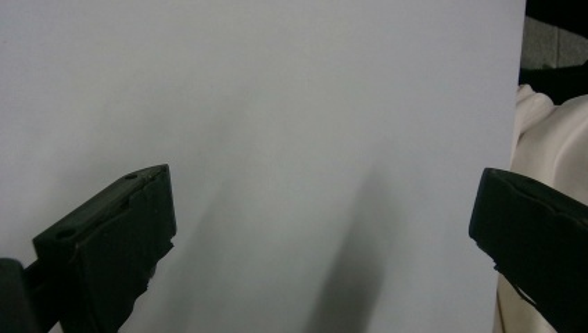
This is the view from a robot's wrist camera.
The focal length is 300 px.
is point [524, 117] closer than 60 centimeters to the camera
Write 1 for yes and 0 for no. 1
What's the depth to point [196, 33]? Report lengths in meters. 0.149
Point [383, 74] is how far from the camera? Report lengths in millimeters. 168
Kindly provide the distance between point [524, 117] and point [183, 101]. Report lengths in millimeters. 260
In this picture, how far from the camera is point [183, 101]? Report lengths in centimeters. 13.4
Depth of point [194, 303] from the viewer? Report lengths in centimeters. 10.6
